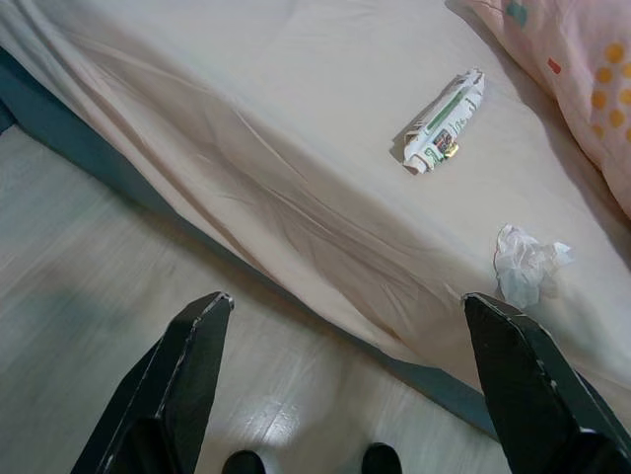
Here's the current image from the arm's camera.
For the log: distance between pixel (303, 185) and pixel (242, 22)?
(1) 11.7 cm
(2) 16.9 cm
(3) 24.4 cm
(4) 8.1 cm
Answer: (2)
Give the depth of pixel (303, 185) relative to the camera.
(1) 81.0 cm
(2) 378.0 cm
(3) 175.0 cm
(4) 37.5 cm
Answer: (4)
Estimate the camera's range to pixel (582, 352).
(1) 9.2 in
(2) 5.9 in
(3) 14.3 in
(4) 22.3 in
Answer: (3)
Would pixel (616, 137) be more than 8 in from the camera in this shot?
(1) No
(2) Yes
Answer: (2)
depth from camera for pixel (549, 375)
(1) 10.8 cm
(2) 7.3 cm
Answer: (2)
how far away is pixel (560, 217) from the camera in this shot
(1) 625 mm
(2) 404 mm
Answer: (2)
